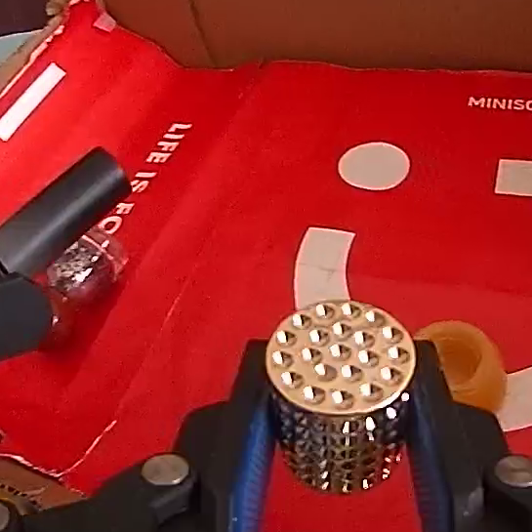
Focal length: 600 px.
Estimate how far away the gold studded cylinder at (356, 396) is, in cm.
9.6
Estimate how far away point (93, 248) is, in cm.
23.6
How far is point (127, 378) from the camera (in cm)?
21.1
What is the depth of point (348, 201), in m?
0.26
